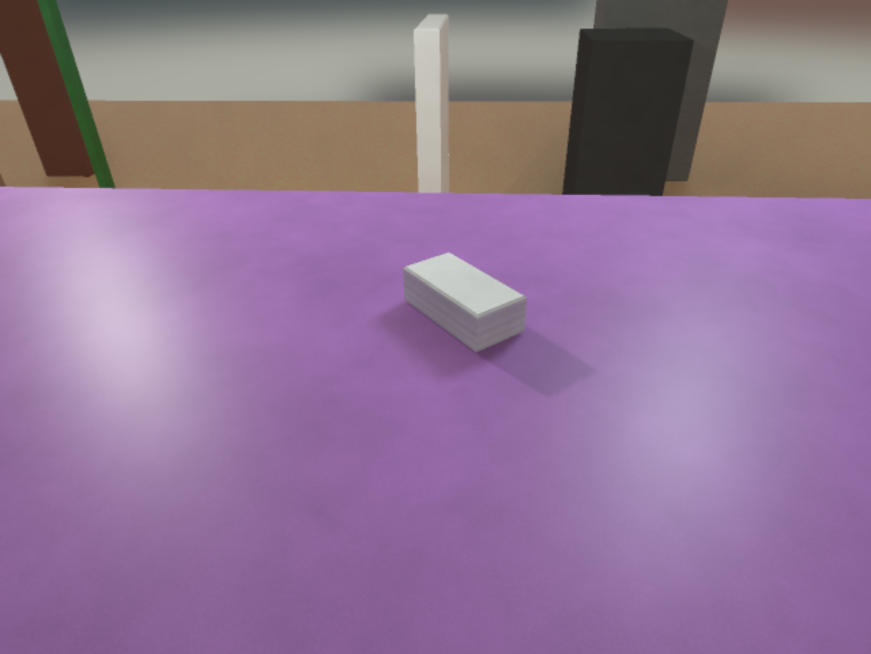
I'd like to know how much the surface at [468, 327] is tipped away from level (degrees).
90°
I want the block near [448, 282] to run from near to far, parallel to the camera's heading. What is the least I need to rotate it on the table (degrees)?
35°
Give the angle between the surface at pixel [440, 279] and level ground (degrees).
1°
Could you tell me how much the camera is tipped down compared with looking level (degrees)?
33°
